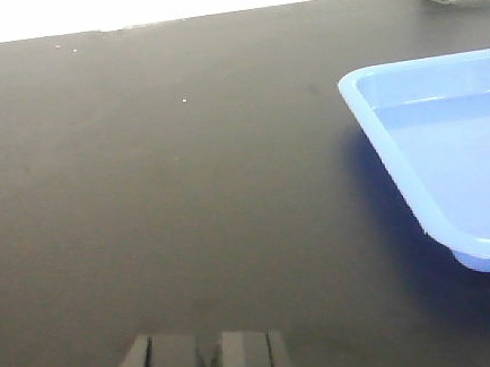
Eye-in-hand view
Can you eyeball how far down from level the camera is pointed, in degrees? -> 31
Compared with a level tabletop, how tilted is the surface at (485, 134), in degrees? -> 1
